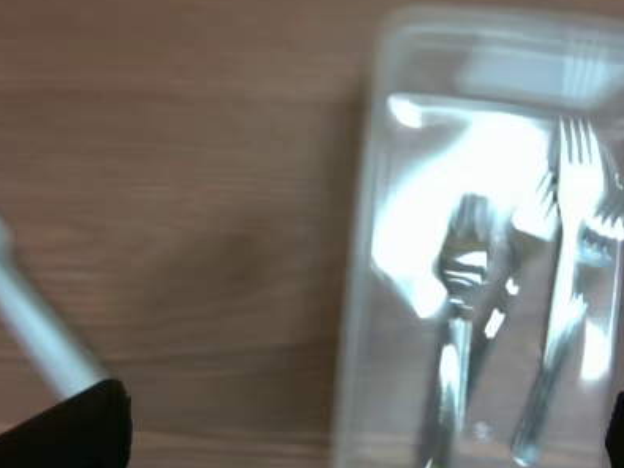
The surface at [319, 206] appears at a camera distance of 32.5 cm.
The surface at [517, 418] lies at roughly 31.6 cm from the camera.
Seen from the camera, the surface at [468, 266] lies at a depth of 31.8 cm.
Straight-line distance, the surface at [319, 206] to the surface at [288, 143]: 4.5 cm.
The scene depth at the surface at [288, 143] is 32.7 cm.
The surface at [35, 233] is at a depth of 33.7 cm.
The scene depth at the surface at [550, 226] is 31.4 cm.
